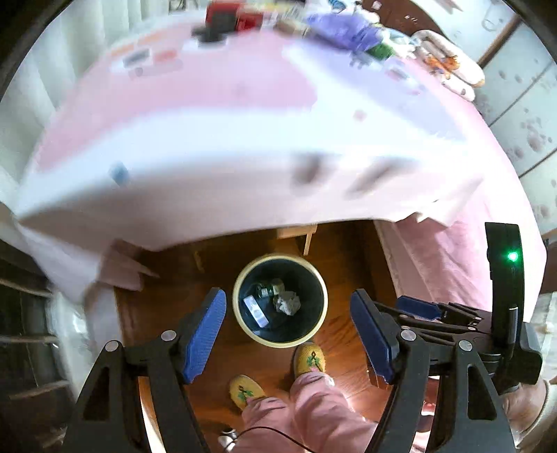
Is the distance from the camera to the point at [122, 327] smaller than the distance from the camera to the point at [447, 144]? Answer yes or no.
No.
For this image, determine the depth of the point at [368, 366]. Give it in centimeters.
72.8cm.
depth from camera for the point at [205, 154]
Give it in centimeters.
13.1cm.
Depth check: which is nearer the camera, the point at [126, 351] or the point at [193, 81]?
The point at [126, 351].
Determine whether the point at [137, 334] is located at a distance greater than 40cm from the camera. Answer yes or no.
Yes.
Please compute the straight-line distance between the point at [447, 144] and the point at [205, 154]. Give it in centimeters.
31.6cm.
